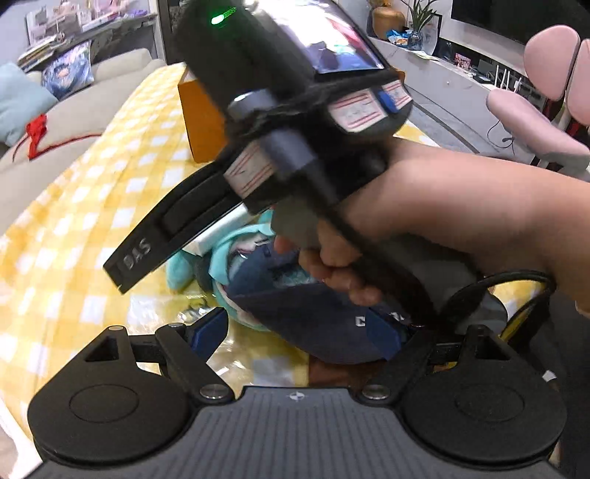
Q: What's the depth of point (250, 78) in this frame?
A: 7.5 centimeters or so.
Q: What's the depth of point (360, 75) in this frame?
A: 8.8 centimeters or so.
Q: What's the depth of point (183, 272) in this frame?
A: 21.3 centimeters or so.
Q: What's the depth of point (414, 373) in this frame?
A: 6.5 centimeters or so.
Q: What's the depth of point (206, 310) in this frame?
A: 20.4 centimeters or so.
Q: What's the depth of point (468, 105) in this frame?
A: 126.2 centimeters or so.
